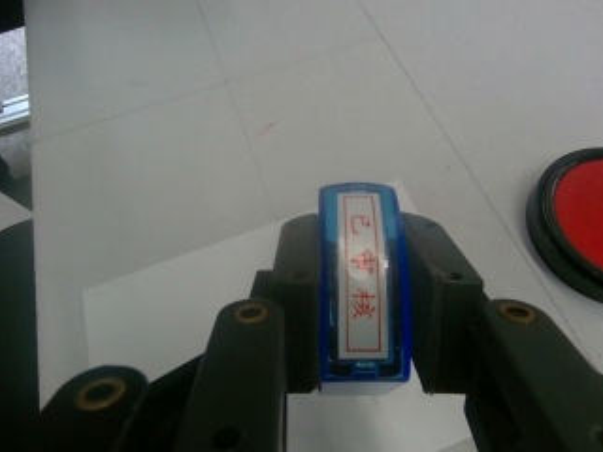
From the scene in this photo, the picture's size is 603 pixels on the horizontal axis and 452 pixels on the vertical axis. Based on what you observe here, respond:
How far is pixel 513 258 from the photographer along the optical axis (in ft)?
0.544

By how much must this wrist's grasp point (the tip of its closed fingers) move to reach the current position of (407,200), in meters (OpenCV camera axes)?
(0.034, -0.018, 0.071)

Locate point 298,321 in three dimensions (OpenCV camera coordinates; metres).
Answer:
(0.000, 0.018, 0.077)

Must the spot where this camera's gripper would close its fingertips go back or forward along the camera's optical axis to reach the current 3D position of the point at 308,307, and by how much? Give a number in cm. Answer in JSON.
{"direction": "back", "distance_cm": 3.5}

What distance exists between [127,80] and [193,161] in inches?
2.88

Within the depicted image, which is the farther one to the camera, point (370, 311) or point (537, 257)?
point (537, 257)

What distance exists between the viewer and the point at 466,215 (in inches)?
6.96

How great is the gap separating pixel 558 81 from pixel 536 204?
0.284 ft

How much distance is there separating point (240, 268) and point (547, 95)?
17.6cm

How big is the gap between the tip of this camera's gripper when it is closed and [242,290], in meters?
0.075

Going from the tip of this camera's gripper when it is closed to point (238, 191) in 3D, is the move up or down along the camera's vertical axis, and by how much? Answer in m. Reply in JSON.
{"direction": "up", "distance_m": 0.023}

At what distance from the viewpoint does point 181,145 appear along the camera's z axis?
21.0cm

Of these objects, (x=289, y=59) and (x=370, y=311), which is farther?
(x=289, y=59)

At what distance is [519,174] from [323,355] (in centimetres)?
14.6

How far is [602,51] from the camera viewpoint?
0.213 meters

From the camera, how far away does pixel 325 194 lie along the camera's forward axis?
10.2 centimetres

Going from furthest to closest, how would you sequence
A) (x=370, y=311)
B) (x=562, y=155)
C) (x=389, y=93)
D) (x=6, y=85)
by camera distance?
1. (x=6, y=85)
2. (x=389, y=93)
3. (x=562, y=155)
4. (x=370, y=311)

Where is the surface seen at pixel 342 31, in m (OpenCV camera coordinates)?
(0.024, -0.114, 0.237)

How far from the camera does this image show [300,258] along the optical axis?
8.5cm

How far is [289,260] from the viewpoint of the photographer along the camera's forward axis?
84 millimetres

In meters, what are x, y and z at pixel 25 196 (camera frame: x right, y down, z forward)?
(-0.182, -0.019, 0.279)

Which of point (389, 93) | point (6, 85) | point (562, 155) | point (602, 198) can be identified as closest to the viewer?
point (602, 198)

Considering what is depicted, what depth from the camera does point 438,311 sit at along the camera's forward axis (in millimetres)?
74

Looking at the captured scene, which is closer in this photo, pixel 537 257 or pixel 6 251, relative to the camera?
pixel 537 257

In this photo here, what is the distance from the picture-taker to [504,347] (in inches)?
2.41

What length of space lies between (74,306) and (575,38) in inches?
11.30
